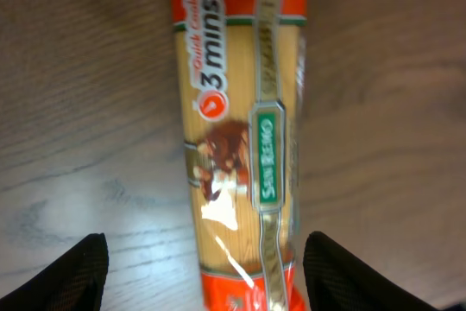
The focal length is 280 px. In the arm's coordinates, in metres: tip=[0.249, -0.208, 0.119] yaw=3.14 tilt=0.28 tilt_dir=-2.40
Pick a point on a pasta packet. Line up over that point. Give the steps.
Pasta packet: at (236, 34)
Spot straight below the gripper: (174, 159)
Offset right in the image ≈ 0.035 m
Offset up in the image ≈ 0.085 m
Image right, in the arm's axes = (cos(yaw), sin(yaw)) = (cos(3.14), sin(3.14)) = (-1.000, 0.002)
Image up, in the arm's axes = (-sin(yaw), cos(yaw)) = (-0.002, -1.000)
Move = offset right × image right + offset up × image up = 0.035 × (-1.000, 0.002) + 0.085 × (-0.002, -1.000) = (-0.035, -0.085) m
Target = tip + move = (0.249, -0.208) + (-0.035, -0.085) = (0.214, -0.293) m
Distance to move = √((-0.035)² + (-0.085)²) = 0.092 m
Lined up before moving (within 0.02 m)? 0.092 ≥ 0.02, so no
